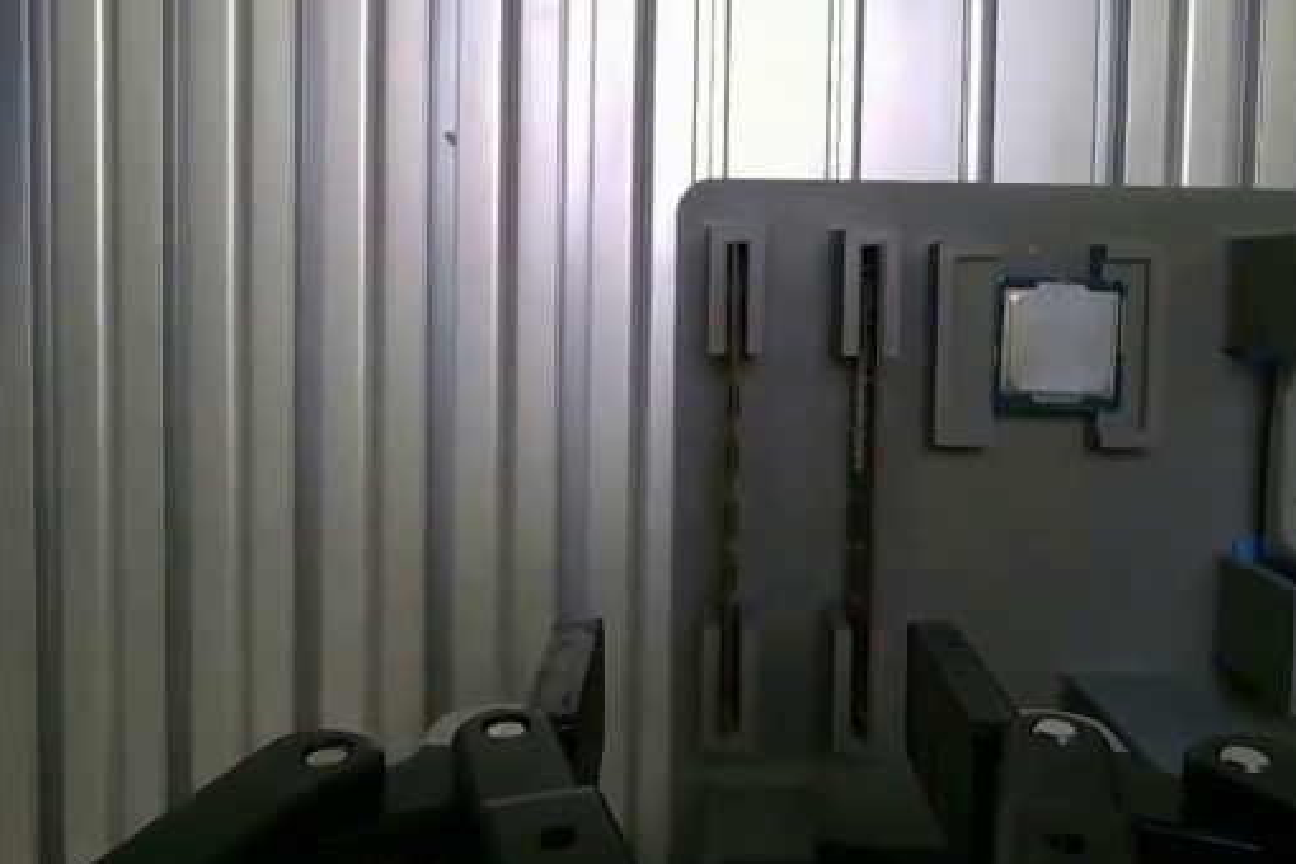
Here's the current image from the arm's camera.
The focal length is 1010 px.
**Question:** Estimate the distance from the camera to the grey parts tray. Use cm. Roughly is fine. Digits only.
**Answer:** 29

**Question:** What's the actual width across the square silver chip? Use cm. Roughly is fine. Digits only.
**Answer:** 3

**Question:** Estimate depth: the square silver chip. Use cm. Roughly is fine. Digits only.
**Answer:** 28

